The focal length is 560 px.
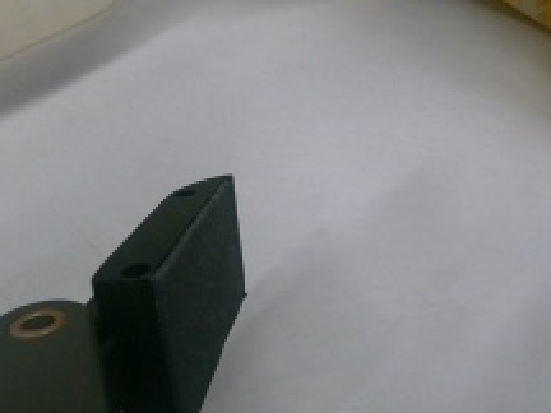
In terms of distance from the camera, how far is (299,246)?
0.139 meters

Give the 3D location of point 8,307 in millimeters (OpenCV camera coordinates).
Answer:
(-57, 22, 130)

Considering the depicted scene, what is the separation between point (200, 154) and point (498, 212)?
0.271 ft

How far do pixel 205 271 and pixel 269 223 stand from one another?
2.27 inches

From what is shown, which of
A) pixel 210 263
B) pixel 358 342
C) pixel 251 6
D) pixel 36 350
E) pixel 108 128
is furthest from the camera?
pixel 251 6

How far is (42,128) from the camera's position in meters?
0.150

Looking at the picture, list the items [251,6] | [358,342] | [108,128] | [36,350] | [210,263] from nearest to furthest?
1. [36,350]
2. [210,263]
3. [358,342]
4. [108,128]
5. [251,6]

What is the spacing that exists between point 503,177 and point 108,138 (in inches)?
4.25

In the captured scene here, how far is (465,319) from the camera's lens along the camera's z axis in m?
0.132

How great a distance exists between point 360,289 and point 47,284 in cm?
7.1

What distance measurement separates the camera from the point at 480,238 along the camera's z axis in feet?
0.470

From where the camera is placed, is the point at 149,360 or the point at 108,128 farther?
the point at 108,128

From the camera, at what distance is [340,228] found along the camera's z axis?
0.143 meters

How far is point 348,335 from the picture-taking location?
129mm

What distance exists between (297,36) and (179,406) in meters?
0.126

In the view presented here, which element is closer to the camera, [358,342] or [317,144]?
[358,342]

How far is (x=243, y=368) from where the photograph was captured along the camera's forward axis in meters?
0.125

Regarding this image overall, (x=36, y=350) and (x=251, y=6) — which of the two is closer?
(x=36, y=350)

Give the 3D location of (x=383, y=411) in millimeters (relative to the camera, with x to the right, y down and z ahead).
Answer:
(25, 47, 122)

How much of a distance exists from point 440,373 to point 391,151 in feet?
0.205

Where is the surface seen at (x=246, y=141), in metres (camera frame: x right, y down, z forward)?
(-0.007, -0.017, 0.153)

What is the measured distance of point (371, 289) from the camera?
0.443 feet

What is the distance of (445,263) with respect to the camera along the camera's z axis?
0.457 ft
